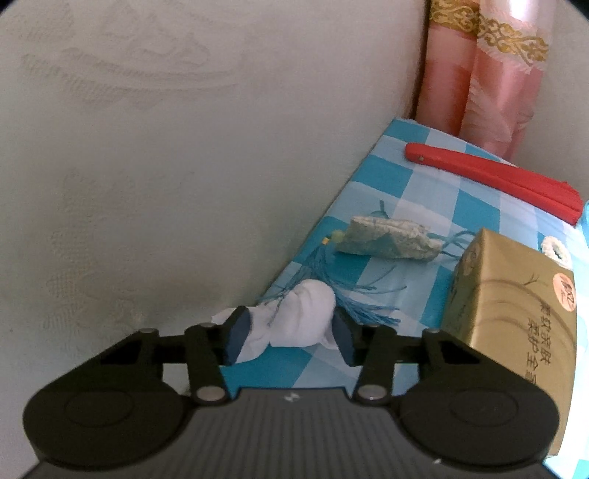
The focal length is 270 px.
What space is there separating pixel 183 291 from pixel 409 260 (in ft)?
0.558

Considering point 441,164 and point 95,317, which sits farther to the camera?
point 441,164

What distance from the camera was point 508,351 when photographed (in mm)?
100

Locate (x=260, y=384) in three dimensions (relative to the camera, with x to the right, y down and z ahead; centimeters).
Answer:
(-2.1, 8.9, 16.2)

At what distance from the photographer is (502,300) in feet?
0.386

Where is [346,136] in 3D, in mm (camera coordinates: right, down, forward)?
(46, -94, 218)

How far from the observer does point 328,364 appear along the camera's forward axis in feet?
0.547

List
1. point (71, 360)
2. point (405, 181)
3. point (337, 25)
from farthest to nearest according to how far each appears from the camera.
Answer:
point (405, 181) > point (337, 25) > point (71, 360)

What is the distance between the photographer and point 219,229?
127mm

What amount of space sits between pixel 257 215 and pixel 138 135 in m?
0.089

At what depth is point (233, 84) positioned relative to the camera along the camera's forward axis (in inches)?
3.61

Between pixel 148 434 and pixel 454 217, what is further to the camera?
pixel 454 217

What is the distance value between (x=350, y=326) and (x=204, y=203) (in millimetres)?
80

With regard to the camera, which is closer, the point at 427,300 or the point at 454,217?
the point at 427,300

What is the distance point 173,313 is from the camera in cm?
12.0

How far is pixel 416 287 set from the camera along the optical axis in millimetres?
194

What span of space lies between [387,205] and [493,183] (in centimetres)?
15.5

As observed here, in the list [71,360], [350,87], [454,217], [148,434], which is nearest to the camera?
[148,434]

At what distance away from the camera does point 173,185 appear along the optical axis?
0.091 m

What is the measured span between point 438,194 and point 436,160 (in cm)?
5.1

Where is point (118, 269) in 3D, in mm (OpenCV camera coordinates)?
(-61, 8, 83)

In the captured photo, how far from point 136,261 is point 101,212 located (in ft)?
0.084

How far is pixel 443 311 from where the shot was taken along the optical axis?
0.175m
